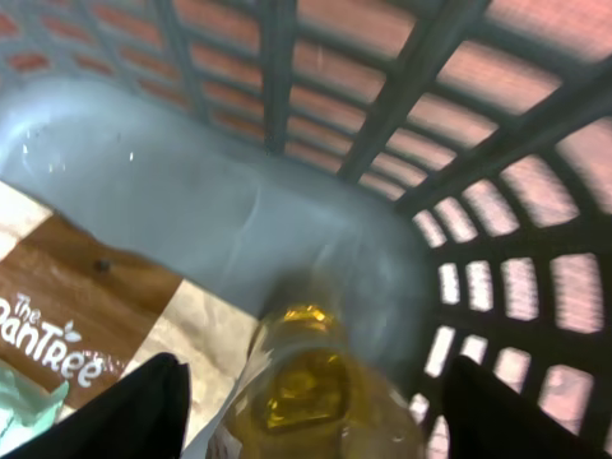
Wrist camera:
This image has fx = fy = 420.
Prompt: The gripper should point straight at the basket at (193, 119). How far must it move in each in-plane direction? No need to be exact. Tell me briefly.
Response: 5cm to the left and 3cm up.

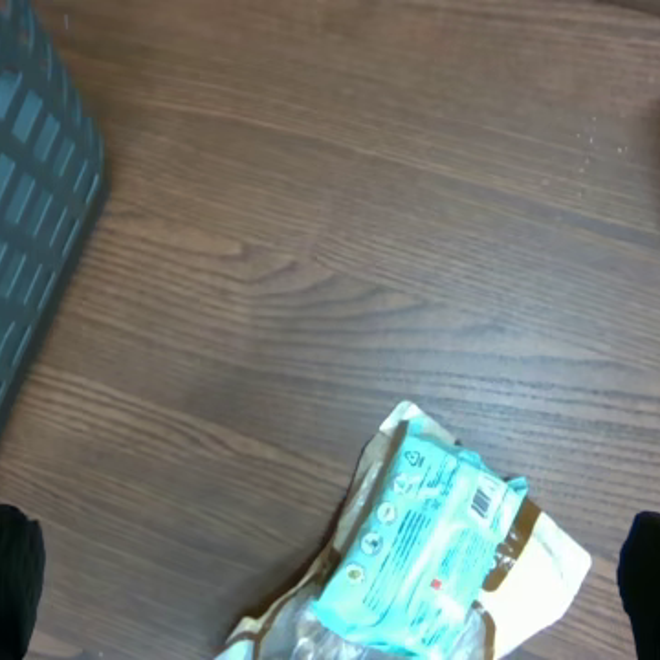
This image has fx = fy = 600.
Prompt: The gripper should point straight at the snack packet at (450, 569). How far must it move in each in-plane direction? No need to be exact. Tell me briefly.
Response: 7cm to the right and 19cm down.

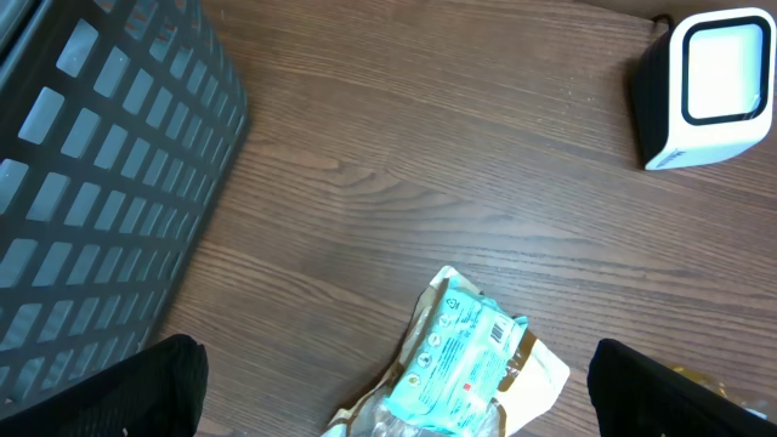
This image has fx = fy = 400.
Prompt: The gripper should point straight at the snack packet at (476, 376). How far must it move in each in-plane direction? No need to be exact. Tell me briefly.
Response: 7cm to the right and 19cm down.

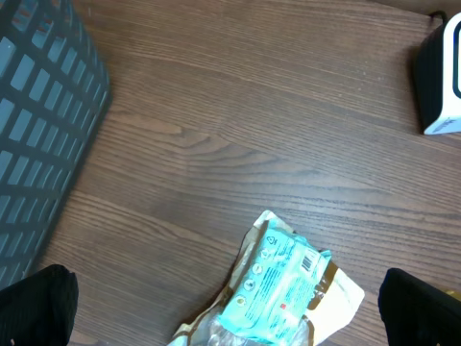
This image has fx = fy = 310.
Prompt: The gripper should point straight at the teal packet at (264, 310). How far must it move in each in-plane direction? No need to be exact. Tell me briefly.
Response: 5cm to the right and 20cm down.

